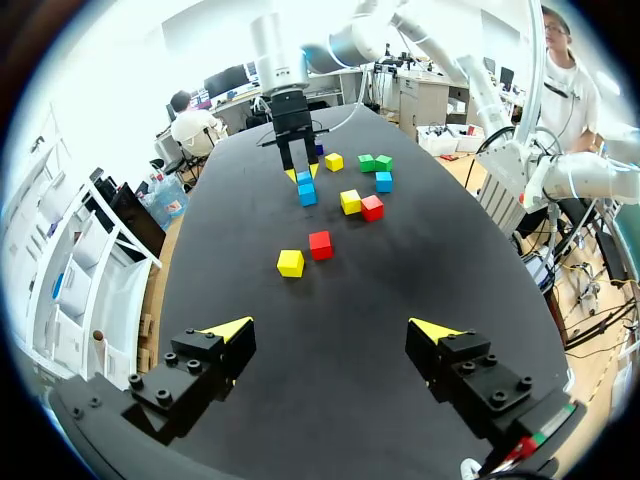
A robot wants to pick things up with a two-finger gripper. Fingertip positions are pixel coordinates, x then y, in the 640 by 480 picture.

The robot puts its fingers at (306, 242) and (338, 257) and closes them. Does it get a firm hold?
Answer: Yes

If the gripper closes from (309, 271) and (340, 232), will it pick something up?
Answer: Yes

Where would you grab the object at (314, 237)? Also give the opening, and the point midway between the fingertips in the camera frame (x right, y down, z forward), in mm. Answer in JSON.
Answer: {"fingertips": [[305, 252], [337, 245]], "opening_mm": 52, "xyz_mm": [-13, 6, 334]}

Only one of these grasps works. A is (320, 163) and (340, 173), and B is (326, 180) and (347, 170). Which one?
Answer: A

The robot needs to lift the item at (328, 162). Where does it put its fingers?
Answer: [[325, 172], [347, 162]]

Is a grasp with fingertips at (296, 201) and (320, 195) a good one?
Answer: Yes

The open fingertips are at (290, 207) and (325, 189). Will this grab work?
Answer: Yes

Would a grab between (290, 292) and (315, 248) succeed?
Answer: No

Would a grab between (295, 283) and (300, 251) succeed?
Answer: Yes

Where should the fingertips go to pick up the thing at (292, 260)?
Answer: [[274, 265], [312, 269]]

